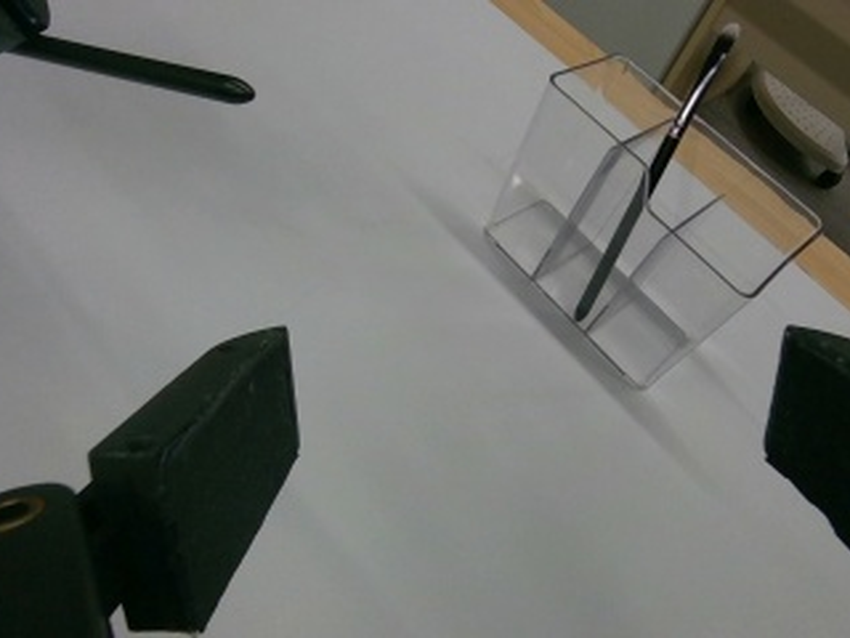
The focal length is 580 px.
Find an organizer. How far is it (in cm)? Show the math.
Location: (726, 227)
Edge pixels: (537, 114), (734, 312)
Size in the image = √((734 - 537)² + (312 - 114)²) = 279 px
Physical size ≈ 12.3 cm
Depth = focal length · physical size / size in the image = 580 · 12.3 / 279 = 25.6 cm
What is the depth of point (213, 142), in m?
0.31
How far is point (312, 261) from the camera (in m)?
0.28
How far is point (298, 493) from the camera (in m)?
0.22
